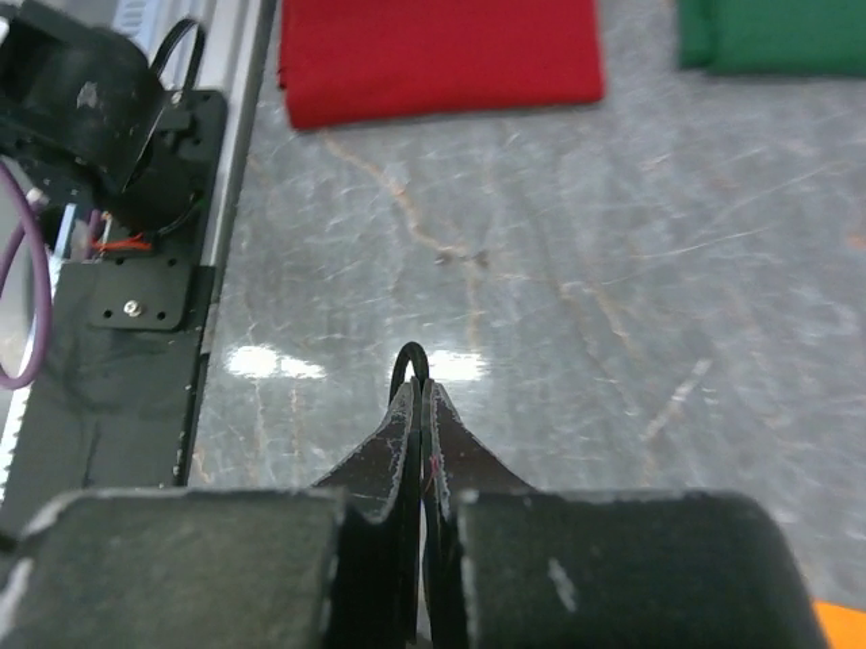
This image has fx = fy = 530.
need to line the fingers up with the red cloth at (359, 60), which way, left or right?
Left
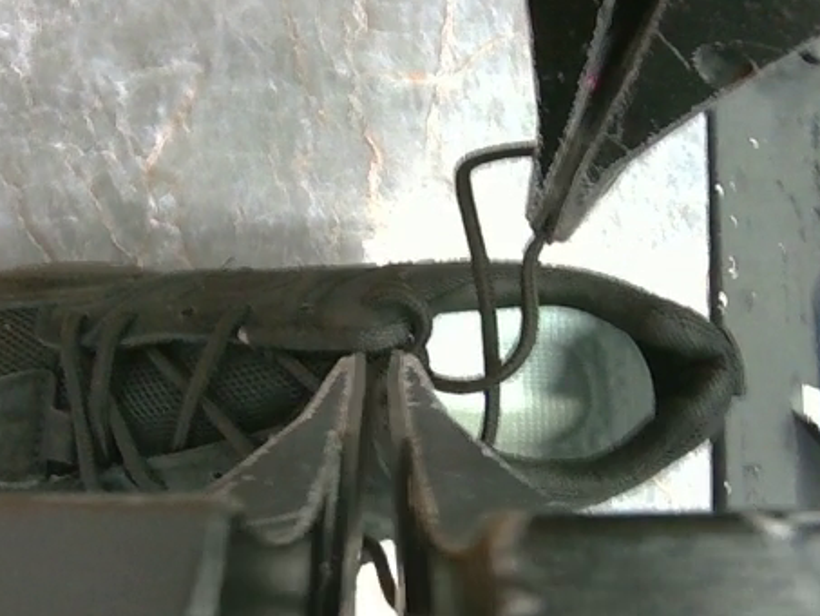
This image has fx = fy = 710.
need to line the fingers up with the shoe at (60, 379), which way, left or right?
Left
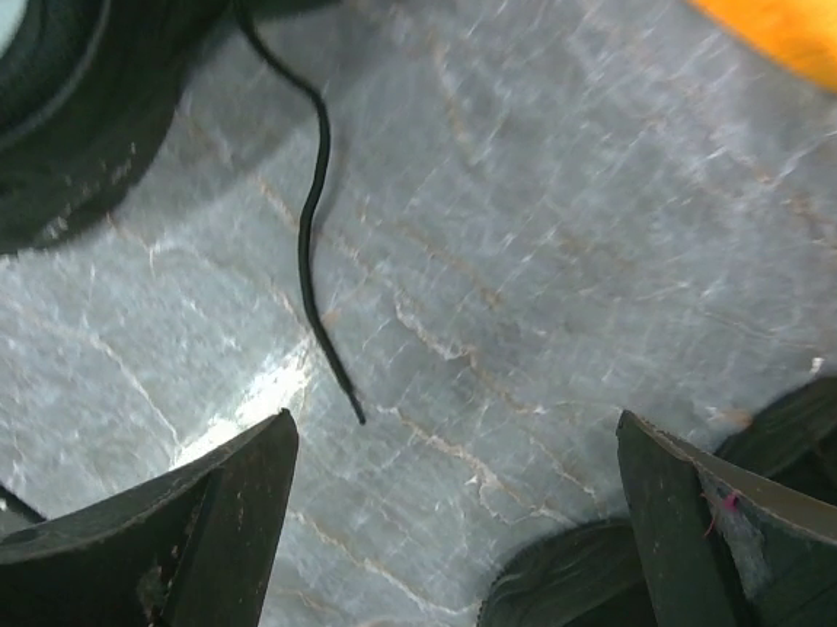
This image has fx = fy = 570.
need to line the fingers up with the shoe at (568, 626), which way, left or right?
Right
